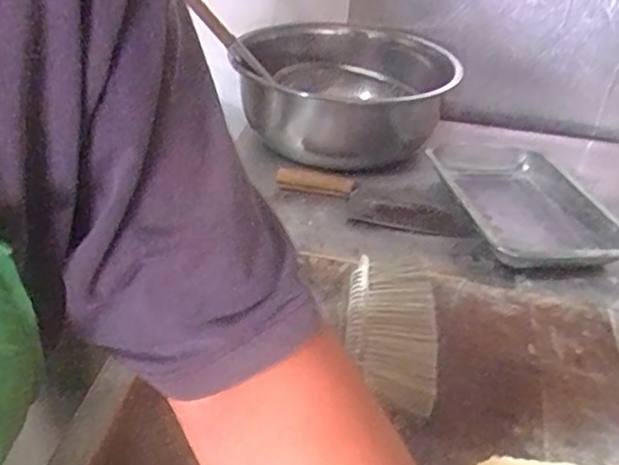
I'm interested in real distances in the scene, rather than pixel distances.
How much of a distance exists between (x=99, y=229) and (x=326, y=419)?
0.13m

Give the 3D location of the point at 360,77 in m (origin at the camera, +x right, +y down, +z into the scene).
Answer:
(0.093, -0.283, 1.176)

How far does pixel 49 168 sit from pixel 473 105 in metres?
1.10

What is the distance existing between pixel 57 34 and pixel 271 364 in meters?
0.17

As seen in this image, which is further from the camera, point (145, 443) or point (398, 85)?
point (398, 85)

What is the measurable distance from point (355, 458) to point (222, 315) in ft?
0.28

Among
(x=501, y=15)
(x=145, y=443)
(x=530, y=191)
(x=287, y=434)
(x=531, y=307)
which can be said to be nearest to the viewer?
(x=287, y=434)

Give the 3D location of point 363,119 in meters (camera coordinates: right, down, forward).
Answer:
(0.081, -0.169, 0.967)

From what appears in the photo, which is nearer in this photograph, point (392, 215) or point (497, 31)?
point (392, 215)

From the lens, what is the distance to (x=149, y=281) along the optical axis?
27.8 centimetres

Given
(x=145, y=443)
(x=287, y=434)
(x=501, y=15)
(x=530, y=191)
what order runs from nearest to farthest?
1. (x=287, y=434)
2. (x=145, y=443)
3. (x=530, y=191)
4. (x=501, y=15)

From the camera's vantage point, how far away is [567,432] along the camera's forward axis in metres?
0.57

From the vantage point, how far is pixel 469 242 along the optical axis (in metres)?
0.86

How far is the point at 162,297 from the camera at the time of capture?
0.28 meters

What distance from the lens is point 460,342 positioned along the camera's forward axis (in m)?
0.65

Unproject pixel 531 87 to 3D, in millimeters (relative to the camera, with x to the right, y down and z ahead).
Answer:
(421, -274, 1220)

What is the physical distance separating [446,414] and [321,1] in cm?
85.3

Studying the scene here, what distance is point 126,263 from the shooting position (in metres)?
0.27

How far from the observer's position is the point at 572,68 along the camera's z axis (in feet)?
3.93

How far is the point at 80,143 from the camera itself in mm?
240

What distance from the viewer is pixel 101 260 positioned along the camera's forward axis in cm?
26.4

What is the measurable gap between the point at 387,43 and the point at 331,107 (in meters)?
0.24

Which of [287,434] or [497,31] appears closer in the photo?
[287,434]
